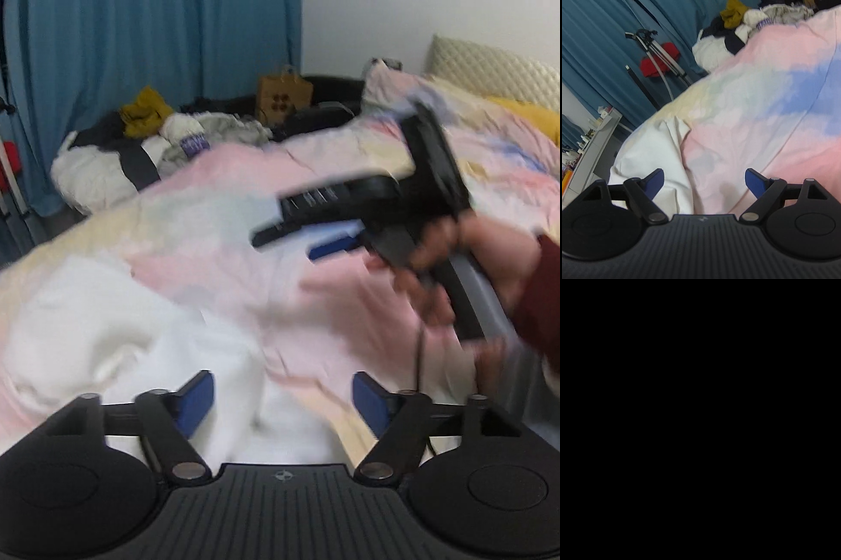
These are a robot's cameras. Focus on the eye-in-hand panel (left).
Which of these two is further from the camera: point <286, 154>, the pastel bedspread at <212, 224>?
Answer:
My answer is point <286, 154>.
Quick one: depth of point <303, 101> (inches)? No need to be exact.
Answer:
It's 66 inches away.
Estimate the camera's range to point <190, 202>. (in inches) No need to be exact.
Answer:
24 inches.
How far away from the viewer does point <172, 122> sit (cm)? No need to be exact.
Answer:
Its depth is about 112 centimetres.
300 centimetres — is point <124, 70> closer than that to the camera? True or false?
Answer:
True
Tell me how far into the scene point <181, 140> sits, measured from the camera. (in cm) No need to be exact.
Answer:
114 centimetres from the camera.
